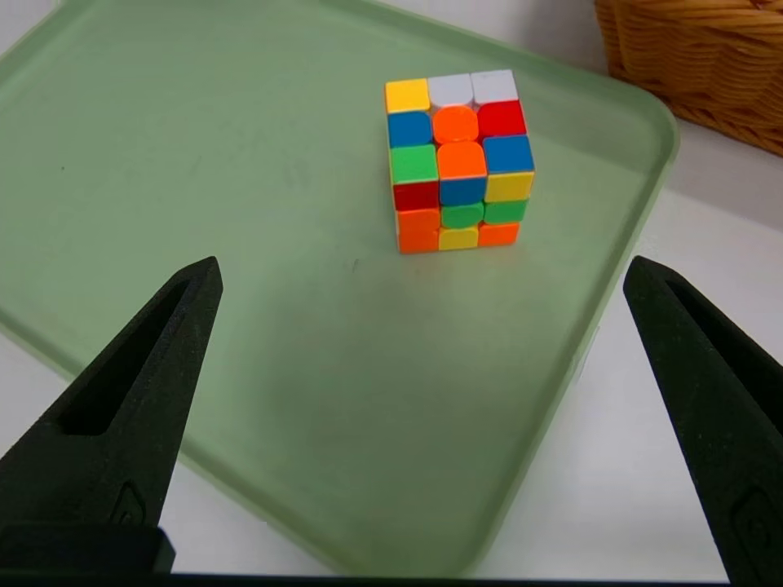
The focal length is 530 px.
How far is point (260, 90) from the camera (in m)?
0.312
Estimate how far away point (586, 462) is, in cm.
21.1
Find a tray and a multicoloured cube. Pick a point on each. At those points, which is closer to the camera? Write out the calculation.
Tray: pixel (162, 139), depth: about 30.2 cm
Multicoloured cube: pixel (459, 145), depth: about 21.0 cm
Depths: 21.0 < 30.2
Closer to the camera: multicoloured cube
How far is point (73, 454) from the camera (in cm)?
7.0
